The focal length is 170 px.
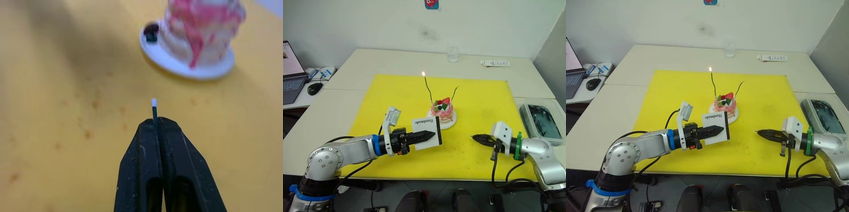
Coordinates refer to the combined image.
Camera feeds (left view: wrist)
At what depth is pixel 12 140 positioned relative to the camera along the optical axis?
0.123m

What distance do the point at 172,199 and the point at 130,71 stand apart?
139 millimetres

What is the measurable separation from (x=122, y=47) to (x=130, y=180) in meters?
0.174

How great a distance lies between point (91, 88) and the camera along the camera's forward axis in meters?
0.161

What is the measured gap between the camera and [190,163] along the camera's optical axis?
63 millimetres

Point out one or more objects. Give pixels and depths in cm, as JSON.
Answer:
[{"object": "cake", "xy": [203, 27], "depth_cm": 16.0}, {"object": "short dark match", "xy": [154, 110], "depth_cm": 10.2}]

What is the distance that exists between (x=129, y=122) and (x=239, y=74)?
0.151m

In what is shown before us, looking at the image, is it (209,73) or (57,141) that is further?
(209,73)

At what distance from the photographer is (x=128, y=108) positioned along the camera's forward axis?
0.505 ft

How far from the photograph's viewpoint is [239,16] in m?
0.161

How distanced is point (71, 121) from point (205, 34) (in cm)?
14.5

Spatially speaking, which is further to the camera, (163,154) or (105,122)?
(105,122)

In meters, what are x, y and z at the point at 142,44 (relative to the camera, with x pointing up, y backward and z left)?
(0.073, -0.203, -0.002)

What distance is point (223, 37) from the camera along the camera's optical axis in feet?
0.550

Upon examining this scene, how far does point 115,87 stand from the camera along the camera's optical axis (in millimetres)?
166

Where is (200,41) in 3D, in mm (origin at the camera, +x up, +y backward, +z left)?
(64, -169, -59)

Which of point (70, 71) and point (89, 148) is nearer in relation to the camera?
point (89, 148)

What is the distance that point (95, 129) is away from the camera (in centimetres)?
13.8
